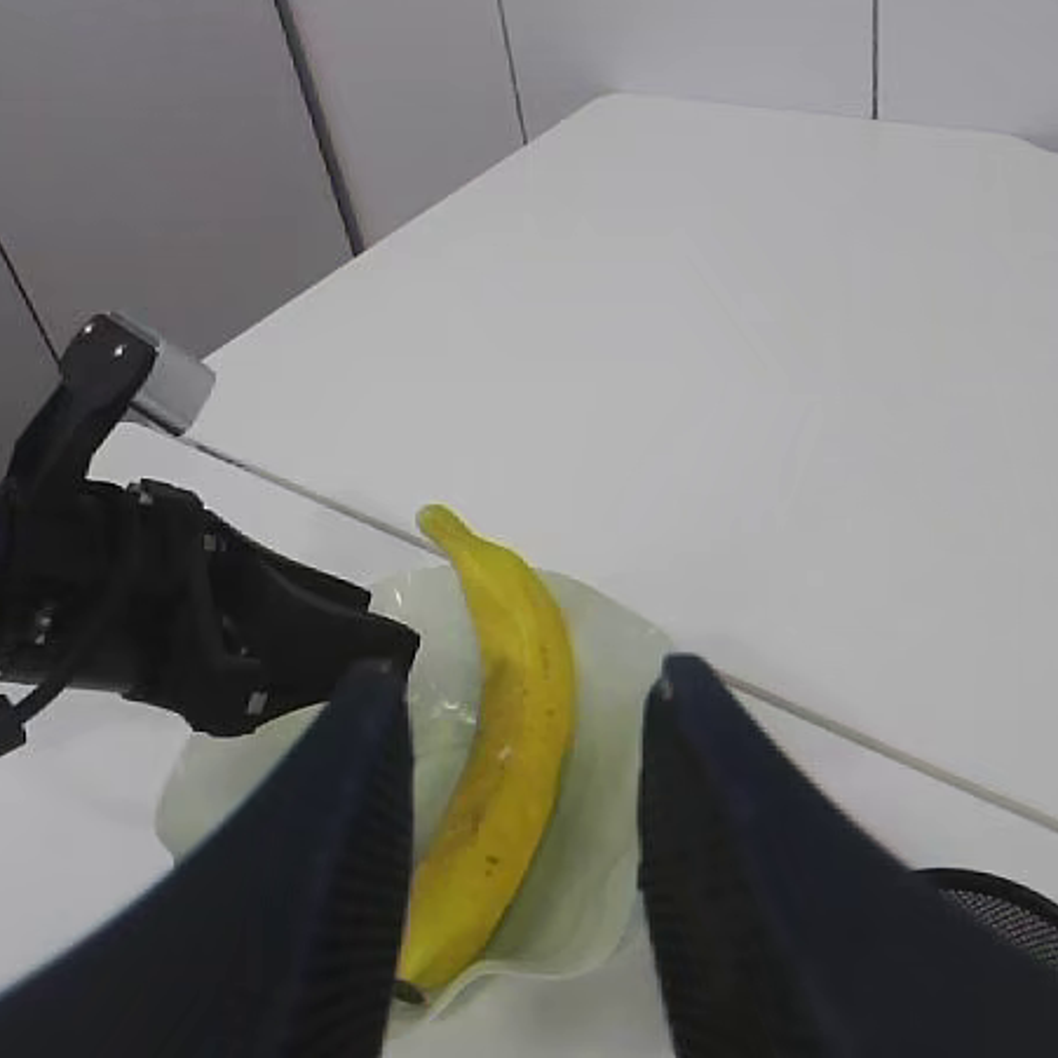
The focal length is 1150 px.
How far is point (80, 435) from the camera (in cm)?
39.9
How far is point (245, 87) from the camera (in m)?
1.480
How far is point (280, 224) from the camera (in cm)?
158.4
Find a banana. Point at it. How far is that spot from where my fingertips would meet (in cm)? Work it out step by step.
Where the fingertips would meet: pixel (516, 692), depth ≈ 12.1 cm
Banana: pixel (500, 754), depth ≈ 47.3 cm
Forward = object depth - fingertip depth = 47.3 - 12.1 = 35.2 cm
Right of the fingertips ≈ -1.0 cm
Down from the fingertips ≈ 9.9 cm
Total distance = √(forward² + right² + down²) = √(35.2² + (-1.0)² + 9.9²) = 36.6 cm
